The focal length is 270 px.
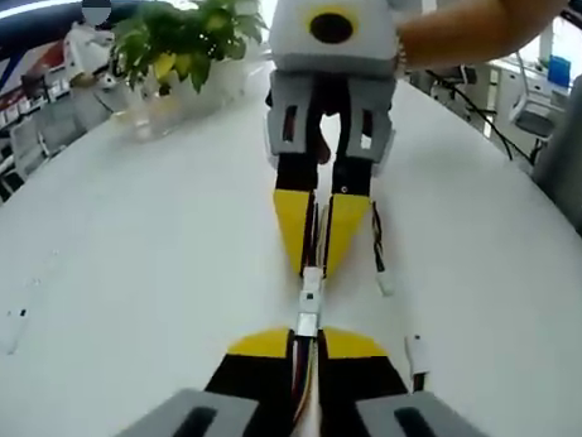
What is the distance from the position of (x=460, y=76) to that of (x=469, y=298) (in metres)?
3.287

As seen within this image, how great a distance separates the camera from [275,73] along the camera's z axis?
0.163 metres

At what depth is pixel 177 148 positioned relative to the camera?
427 mm

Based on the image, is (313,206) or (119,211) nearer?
(313,206)

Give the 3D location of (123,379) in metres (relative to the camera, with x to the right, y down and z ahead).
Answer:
(-0.113, 0.108, 0.127)

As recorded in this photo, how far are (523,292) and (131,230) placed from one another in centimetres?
36.5

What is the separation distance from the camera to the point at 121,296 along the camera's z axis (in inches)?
7.26

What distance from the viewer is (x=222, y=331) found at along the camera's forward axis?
0.157 meters

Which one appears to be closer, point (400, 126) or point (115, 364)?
point (115, 364)

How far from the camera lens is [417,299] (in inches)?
6.12

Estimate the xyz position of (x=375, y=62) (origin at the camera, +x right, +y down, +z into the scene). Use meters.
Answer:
(0.050, -0.094, 0.135)

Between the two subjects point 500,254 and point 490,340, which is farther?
point 500,254

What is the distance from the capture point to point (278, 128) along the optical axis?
159 millimetres

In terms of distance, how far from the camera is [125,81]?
0.521 metres

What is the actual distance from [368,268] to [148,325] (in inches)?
6.51

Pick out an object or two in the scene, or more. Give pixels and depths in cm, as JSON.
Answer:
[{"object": "mated white connectors", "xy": [308, 306], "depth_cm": 12.8}]

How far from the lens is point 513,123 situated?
1.163 metres

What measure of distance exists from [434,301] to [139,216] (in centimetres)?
30.1
